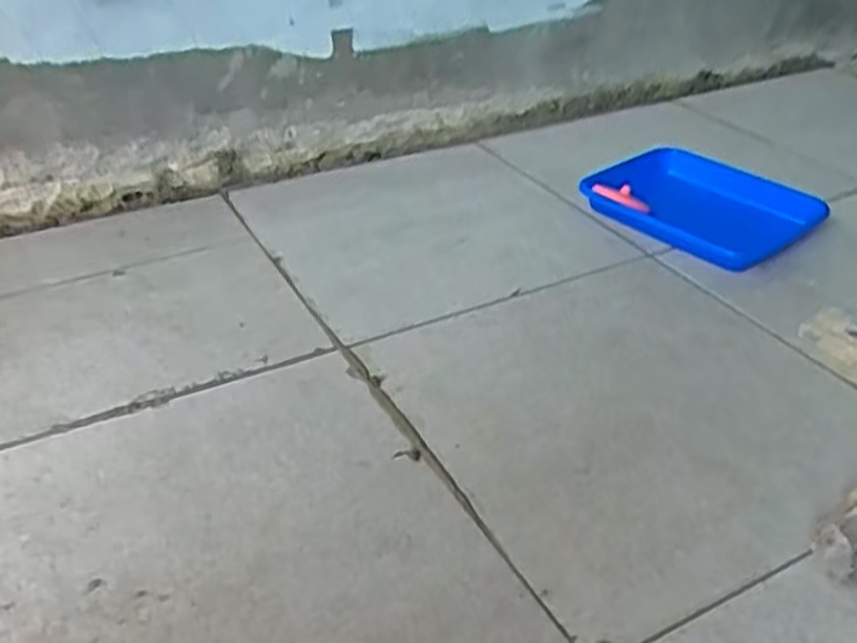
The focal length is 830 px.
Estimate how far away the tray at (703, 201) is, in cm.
107.8
